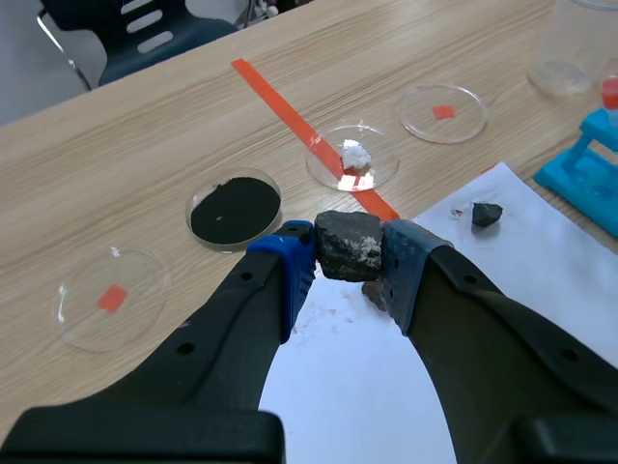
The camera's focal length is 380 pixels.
**Give me the depth of the surface at [422, 425].**
It's 24.6 centimetres away.

**I want to know how far the surface at [337, 34] is from the camera.**
50.2 centimetres.

**Estimate the camera's range to the surface at [551, 127].**
I'd estimate 38.4 centimetres.

**In this picture, how far from the camera is the surface at [493, 208]?**
Approximately 31.6 centimetres.

**Which is more close to camera, the surface at [515, 164] or the surface at [187, 339]?**
It's the surface at [187, 339].

**Please report the distance between the lens and the surface at [60, 339].**
About 29.6 centimetres from the camera.

**How much distance lies between the surface at [515, 164] and the surface at [337, 34], point to point?**
Roughly 29.4 centimetres.

